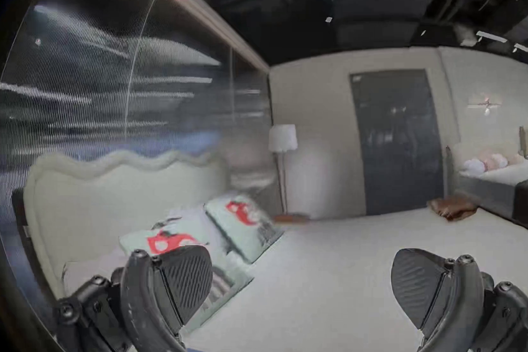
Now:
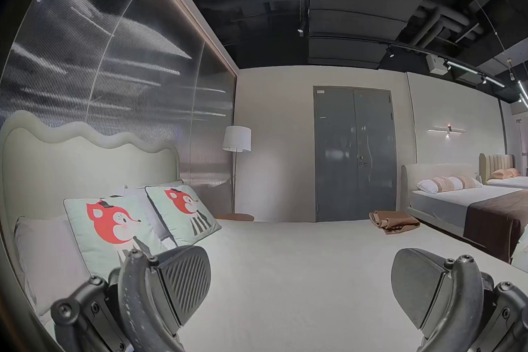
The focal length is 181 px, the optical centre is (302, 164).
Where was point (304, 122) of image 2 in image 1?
[344, 112]
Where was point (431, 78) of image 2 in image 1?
[463, 50]
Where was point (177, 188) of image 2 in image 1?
[236, 199]
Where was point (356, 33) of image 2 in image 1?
[383, 14]
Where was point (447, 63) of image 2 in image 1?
[476, 34]
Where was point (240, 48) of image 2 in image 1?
[268, 45]
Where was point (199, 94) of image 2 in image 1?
[235, 97]
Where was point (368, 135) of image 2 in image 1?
[410, 118]
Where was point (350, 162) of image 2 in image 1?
[395, 148]
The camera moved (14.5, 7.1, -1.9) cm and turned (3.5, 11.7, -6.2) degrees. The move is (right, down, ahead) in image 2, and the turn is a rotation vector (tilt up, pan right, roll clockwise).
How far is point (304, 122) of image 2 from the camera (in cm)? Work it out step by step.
Same point in image 1: (344, 112)
Lens distortion: small
With the camera's turn undone = (344, 112) rotated by (-3.5, -11.7, 6.2) degrees = (311, 128)
Parallax in x = 311 - 304 = 7 px, too small to triangulate
Depth by eye: about 296.0 cm
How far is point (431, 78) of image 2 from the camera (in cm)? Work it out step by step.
Same point in image 1: (463, 50)
Lens distortion: too large to triangulate
Depth by eye: about 295.7 cm
